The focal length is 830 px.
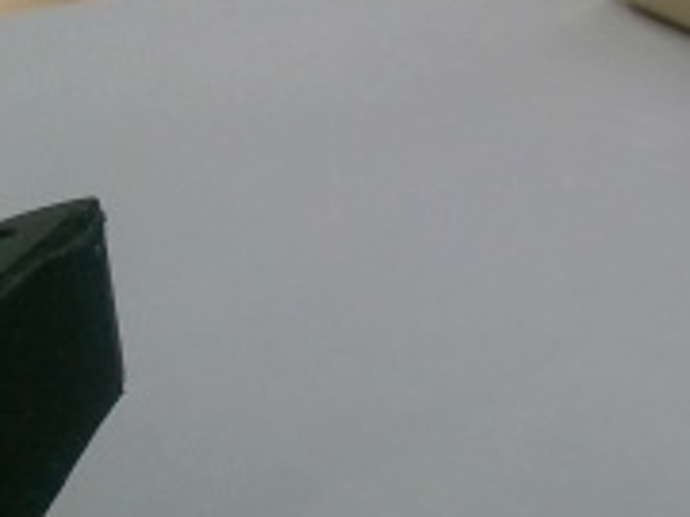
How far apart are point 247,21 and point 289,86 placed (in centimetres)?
6.5

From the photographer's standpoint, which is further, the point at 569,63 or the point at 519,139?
the point at 569,63

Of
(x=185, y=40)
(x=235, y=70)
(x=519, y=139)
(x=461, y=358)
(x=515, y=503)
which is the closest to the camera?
(x=515, y=503)

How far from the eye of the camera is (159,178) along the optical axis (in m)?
0.27

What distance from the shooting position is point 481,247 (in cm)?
24.6

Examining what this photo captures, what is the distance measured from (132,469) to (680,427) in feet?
0.41

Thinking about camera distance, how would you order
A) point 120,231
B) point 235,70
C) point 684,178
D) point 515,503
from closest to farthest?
point 515,503
point 120,231
point 684,178
point 235,70

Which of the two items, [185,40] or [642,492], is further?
[185,40]

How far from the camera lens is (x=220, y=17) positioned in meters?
0.38

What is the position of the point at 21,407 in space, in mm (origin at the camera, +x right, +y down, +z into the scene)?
(-29, 13, 79)

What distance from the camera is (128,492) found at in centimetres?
18.2

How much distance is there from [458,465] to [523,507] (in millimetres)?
17

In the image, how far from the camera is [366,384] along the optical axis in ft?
0.67

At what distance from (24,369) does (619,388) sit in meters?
0.16

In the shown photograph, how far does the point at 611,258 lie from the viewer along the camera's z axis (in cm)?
24.2

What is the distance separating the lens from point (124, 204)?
0.26 metres

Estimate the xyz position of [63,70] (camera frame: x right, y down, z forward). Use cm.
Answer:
(-10.7, -7.3, 32.9)

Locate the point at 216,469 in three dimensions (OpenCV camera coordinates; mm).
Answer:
(-27, 45, 186)

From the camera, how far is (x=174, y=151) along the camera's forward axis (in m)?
0.29

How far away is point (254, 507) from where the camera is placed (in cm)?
17.8

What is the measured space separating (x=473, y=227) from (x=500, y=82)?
103 mm

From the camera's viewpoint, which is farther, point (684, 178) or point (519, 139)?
point (519, 139)

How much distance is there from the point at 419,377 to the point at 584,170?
0.12 meters
